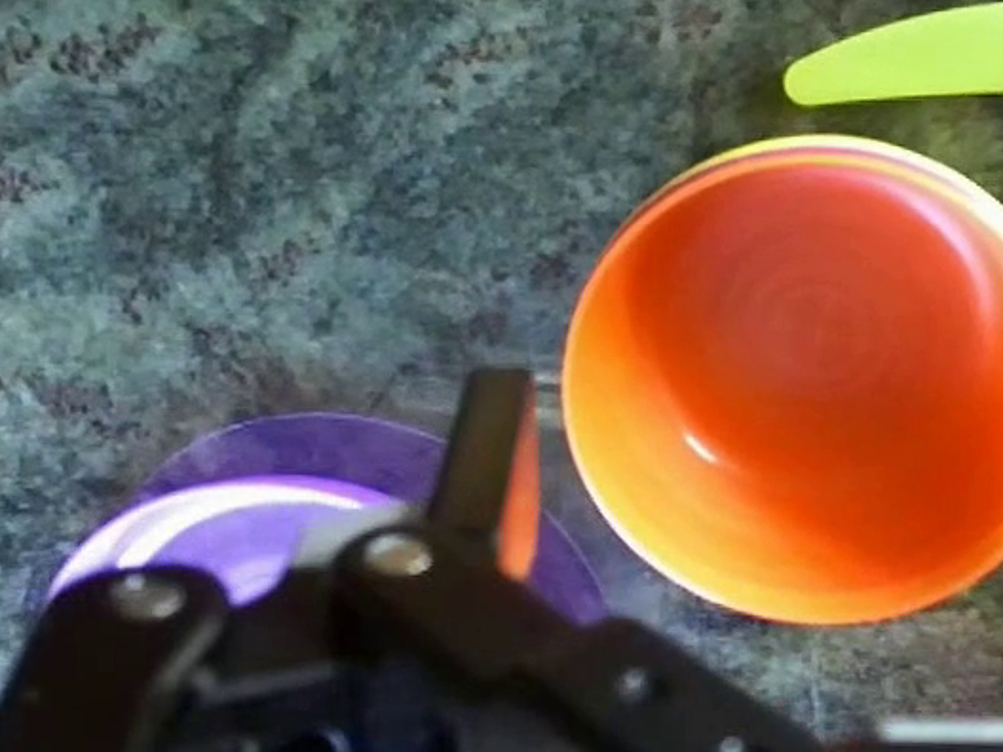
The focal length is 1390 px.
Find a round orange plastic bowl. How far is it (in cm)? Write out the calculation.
Location: (823, 352)
Endpoints: (777, 142), (864, 620)
Size in the image = √((864 − 777)² + (620 − 142)²) = 486 px
Actual size ≈ 11.9 cm
Distance = focal length × actual size ÷ size in the image = 1390 × 11.9 ÷ 486 = 34.0 cm
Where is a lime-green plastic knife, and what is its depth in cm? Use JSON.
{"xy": [990, 48], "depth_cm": 34.8}
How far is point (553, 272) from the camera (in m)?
0.39
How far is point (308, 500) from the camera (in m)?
0.42
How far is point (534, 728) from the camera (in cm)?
8.9
